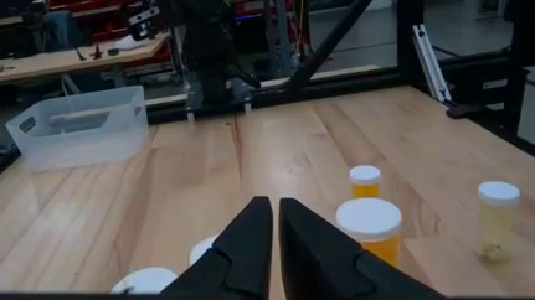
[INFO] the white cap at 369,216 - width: 4.5 centimeters
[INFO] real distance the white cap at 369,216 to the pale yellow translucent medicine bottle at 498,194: 10.3 centimeters
